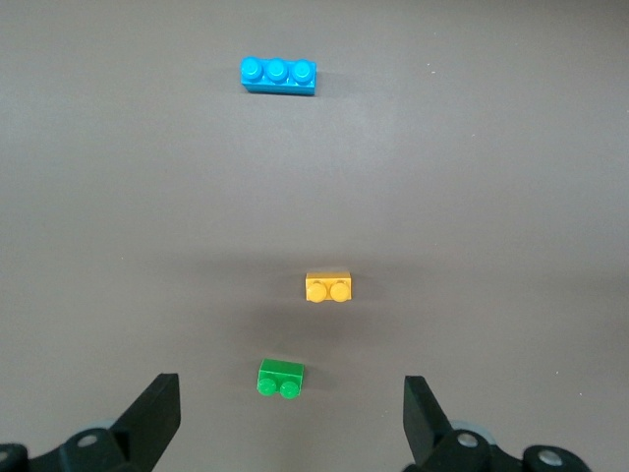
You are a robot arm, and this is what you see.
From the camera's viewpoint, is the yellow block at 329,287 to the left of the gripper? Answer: no
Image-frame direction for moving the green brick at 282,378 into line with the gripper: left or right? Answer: right
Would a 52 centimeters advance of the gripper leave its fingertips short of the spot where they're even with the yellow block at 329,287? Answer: no
